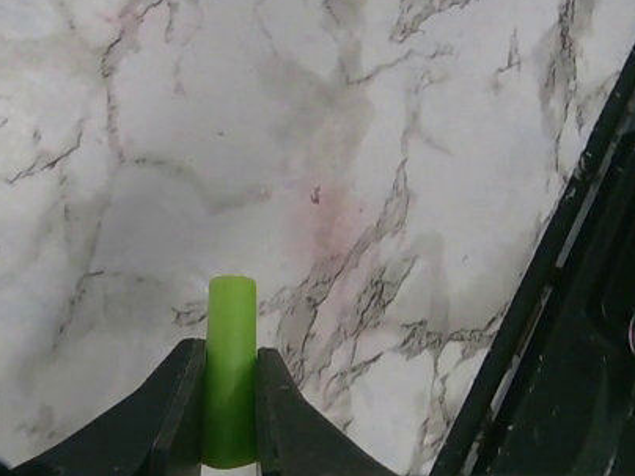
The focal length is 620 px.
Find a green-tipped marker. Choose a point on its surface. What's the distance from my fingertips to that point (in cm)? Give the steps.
Where the fingertips would meet: at (224, 364), depth ≈ 14.9 cm
Green-tipped marker: at (231, 341), depth ≈ 13.3 cm
Ahead = object depth − fingertip depth = 13.3 − 14.9 = -1.6 cm
Right of the fingertips ≈ 0.2 cm
Down from the fingertips ≈ -0.7 cm
Straight-line distance = √(ahead² + right² + down²) = √((-1.6)² + 0.2² + (-0.7)²) = 1.8 cm
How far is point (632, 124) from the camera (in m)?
0.324
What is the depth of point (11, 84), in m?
0.198
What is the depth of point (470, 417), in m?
0.270
